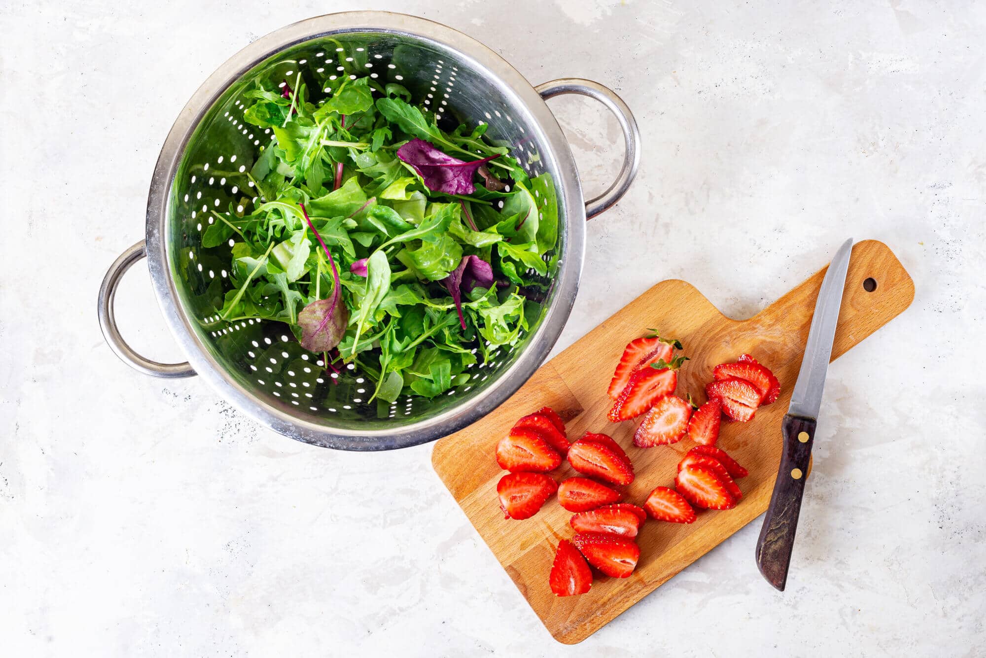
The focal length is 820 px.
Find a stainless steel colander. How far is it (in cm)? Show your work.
Pixel: (221, 181)
Edges: (142, 370), (572, 79)
Span in pixels = √((572 - 142)² + (370 - 79)²) = 519 px
True span ≈ 25.2 cm
Distance from the camera = focal length · true span / span in pixels = 820 · 25.2 / 519 = 39.8 cm
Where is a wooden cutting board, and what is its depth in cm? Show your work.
Pixel: (656, 465)
Edges: (495, 552), (889, 252)
Span in pixels = √((889 - 495)² + (552 - 252)²) = 495 px
True span ≈ 29.9 cm
Distance from the camera = focal length · true span / span in pixels = 820 · 29.9 / 495 = 49.5 cm
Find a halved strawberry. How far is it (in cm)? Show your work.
Pixel: (640, 359)
Edges: (609, 384), (671, 339)
Span in pixels = √((671 - 609)² + (384 - 339)²) = 77 px
True span ≈ 4.5 cm
Distance from the camera = focal length · true span / span in pixels = 820 · 4.5 / 77 = 47.9 cm
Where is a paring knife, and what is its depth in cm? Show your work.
Pixel: (800, 426)
Edges: (768, 579), (848, 239)
Span in pixels = √((848 - 768)² + (579 - 239)²) = 349 px
True span ≈ 20.4 cm
Distance from the camera = focal length · true span / span in pixels = 820 · 20.4 / 349 = 47.9 cm
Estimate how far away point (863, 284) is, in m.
0.496
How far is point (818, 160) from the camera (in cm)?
51.9
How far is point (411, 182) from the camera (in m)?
0.398
